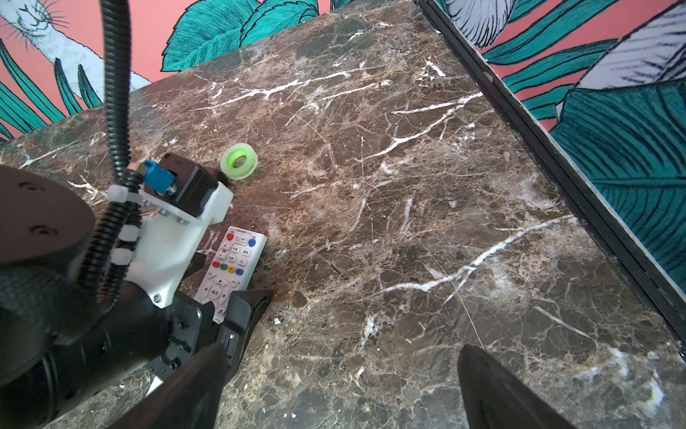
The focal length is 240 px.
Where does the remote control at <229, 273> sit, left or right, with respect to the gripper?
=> Left.
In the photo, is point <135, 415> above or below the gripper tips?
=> Below.
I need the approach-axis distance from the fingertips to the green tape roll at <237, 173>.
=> 26 cm.
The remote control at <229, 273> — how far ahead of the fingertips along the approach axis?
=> 15 cm.
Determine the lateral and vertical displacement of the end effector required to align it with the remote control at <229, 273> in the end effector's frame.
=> Left 12 cm, down 8 cm.
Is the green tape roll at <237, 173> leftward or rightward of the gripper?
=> Left.
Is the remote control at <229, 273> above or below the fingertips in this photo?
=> Above.
